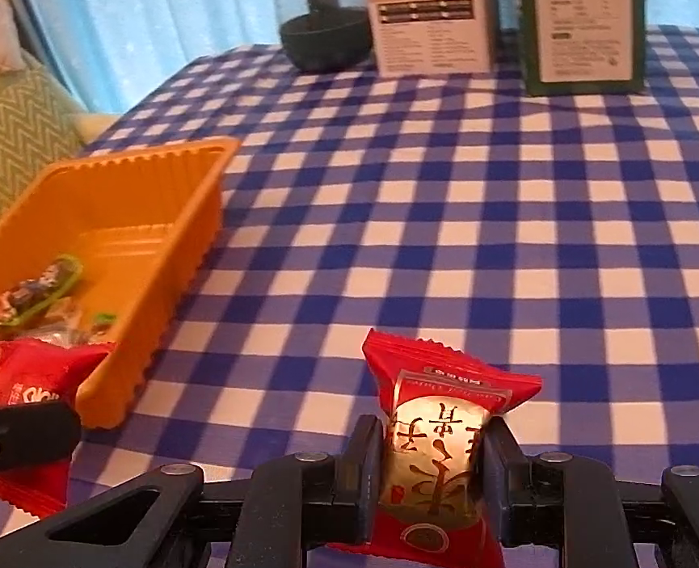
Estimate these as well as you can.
Depth to the spot at (120, 84), please. In cm, please.
approximately 146.0 centimeters
How far away from the viewer does the spot at (311, 385) sit, in cm?
approximately 35.6 centimeters
Could you estimate how far the spot at (116, 326) is from the camera, in cm?
approximately 33.1 centimeters
Which is closest to the camera between the spot at (407, 427) and the spot at (489, 189)?
the spot at (407, 427)
Depth to the spot at (500, 145), please. In cm, please.
approximately 52.2 centimeters
What's the straight distance from the spot at (116, 326) over to the spot at (407, 427), in cm?
approximately 24.9 centimeters
